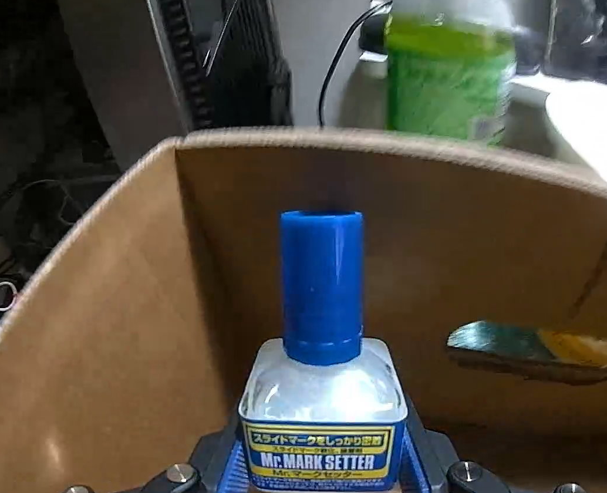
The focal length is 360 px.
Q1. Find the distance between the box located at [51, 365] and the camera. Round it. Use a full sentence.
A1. In this image, the depth of the box located at [51, 365] is roughly 7 centimeters.

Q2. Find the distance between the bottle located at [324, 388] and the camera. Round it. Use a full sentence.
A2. In this image, the depth of the bottle located at [324, 388] is roughly 8 centimeters.

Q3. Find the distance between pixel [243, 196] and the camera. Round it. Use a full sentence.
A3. In this image, the depth of pixel [243, 196] is roughly 11 centimeters.

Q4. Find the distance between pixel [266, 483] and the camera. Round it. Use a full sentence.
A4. In this image, the depth of pixel [266, 483] is roughly 8 centimeters.

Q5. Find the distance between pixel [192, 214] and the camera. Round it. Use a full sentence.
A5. In this image, the depth of pixel [192, 214] is roughly 12 centimeters.

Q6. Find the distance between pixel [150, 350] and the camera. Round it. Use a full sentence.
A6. In this image, the depth of pixel [150, 350] is roughly 11 centimeters.

